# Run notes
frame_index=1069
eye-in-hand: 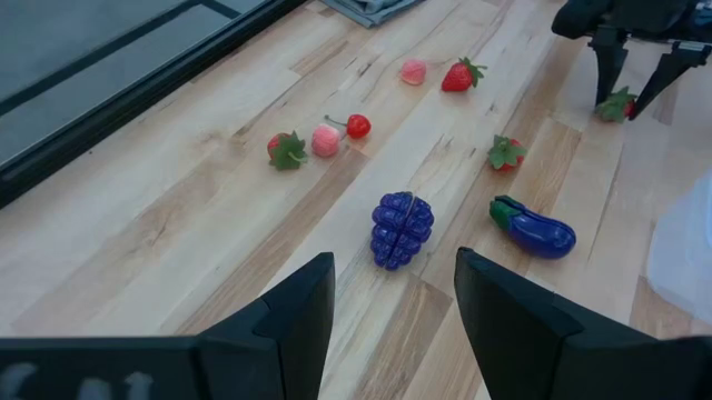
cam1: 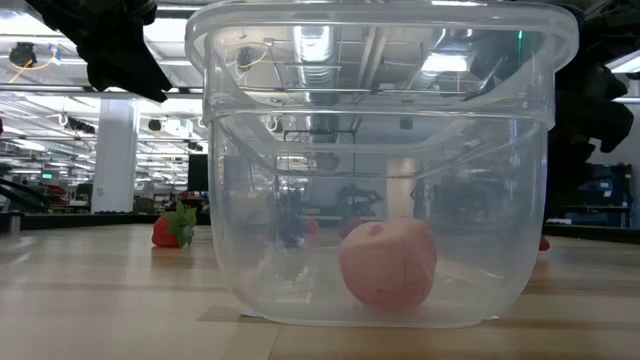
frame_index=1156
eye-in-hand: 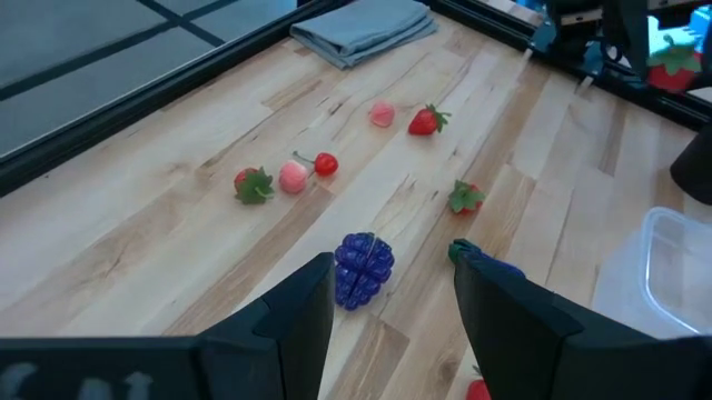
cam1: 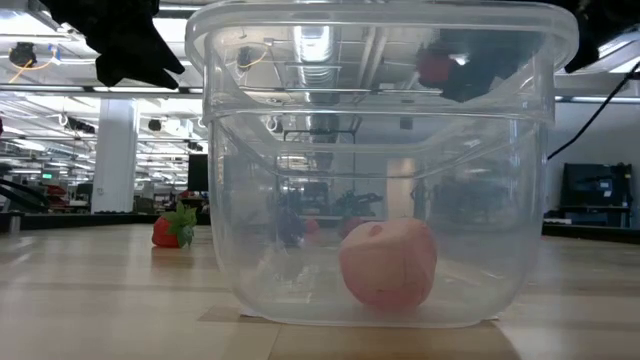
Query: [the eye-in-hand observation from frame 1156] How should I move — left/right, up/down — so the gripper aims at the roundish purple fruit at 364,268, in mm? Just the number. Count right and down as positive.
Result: -7, +90
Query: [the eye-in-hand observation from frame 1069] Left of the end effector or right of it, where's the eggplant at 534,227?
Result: right
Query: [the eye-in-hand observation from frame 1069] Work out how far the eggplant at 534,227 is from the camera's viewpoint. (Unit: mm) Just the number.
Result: 304
